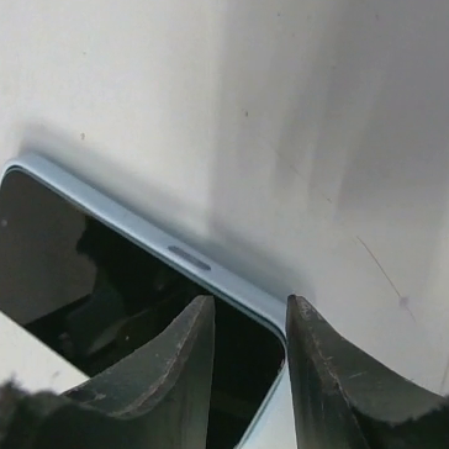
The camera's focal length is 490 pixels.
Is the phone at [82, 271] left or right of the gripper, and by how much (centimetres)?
7.1 centimetres to the left
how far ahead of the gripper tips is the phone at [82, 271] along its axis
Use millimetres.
41 millimetres
